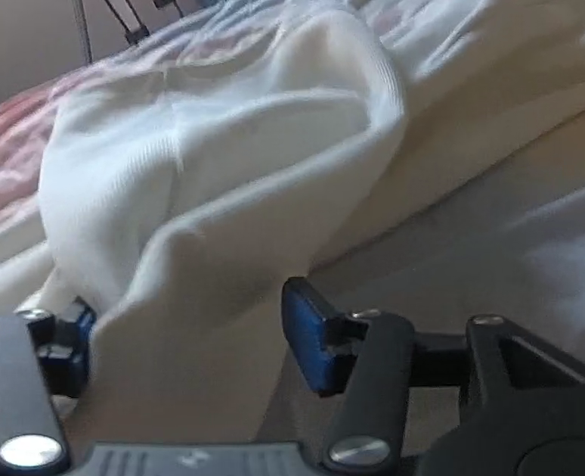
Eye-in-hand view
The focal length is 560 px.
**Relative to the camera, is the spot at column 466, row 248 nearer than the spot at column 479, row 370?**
no

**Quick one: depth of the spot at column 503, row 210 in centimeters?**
It's roughly 25.3 cm from the lens.

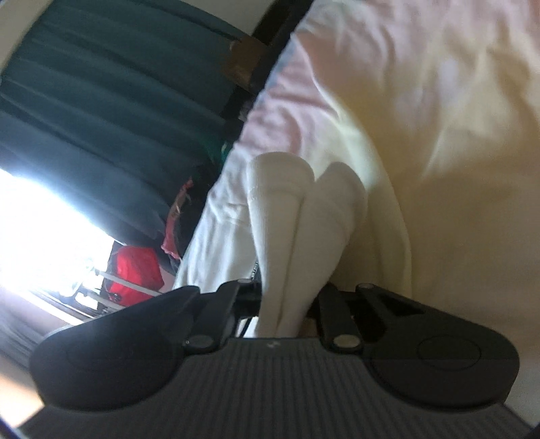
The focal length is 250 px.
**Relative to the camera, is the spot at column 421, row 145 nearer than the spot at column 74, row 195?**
yes

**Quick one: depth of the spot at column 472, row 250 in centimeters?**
It's roughly 8.9 cm from the lens.

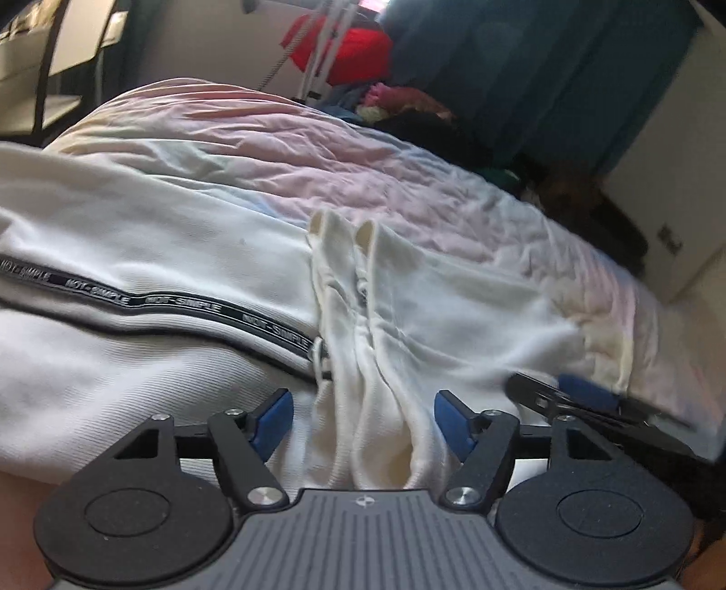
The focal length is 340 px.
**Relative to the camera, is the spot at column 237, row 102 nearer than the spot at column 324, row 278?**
no

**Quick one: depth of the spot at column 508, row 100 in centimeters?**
It's roughly 131.5 cm from the lens.

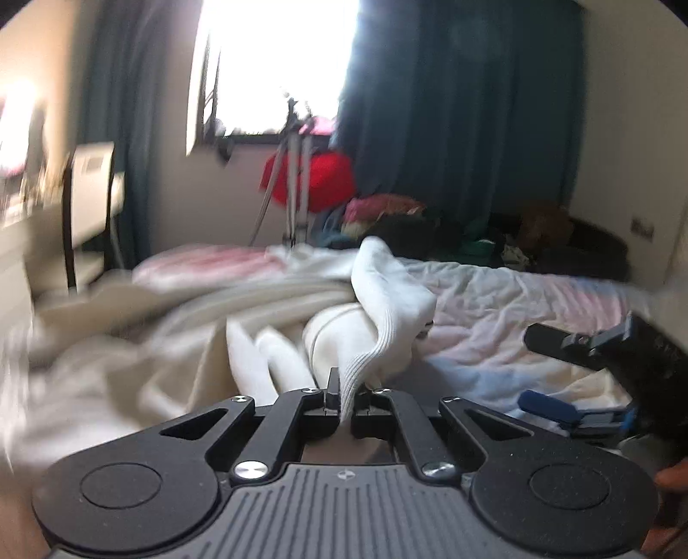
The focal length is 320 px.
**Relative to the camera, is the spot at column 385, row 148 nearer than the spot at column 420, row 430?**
no

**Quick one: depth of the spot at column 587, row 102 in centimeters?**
It's roughly 137.5 cm from the lens.

